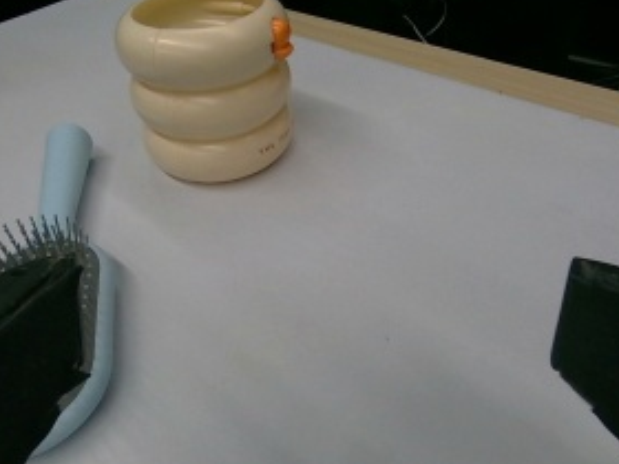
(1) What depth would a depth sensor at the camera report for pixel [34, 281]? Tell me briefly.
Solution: 2.8 inches.
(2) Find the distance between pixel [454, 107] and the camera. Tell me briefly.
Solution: Around 14.6 inches.
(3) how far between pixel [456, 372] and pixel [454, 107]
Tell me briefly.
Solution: Somewhere around 8.9 inches.
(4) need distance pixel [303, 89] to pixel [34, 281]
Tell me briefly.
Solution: About 13.9 inches apart.
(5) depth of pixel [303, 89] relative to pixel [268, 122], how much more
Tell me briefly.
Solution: Depth difference is 4.0 inches.
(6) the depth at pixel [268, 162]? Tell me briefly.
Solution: Roughly 12.2 inches.
